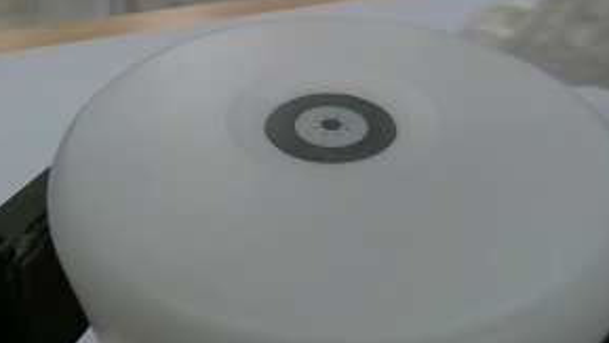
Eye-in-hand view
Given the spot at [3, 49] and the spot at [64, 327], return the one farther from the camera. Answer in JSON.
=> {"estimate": "spot at [3, 49]"}
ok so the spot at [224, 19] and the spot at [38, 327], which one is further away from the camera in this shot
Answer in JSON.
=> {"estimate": "spot at [224, 19]"}
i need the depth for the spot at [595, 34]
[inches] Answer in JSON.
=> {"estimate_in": 6.1}
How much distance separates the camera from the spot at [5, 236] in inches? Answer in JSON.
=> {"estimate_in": 2.7}
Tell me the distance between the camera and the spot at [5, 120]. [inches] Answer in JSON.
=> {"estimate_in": 10.8}
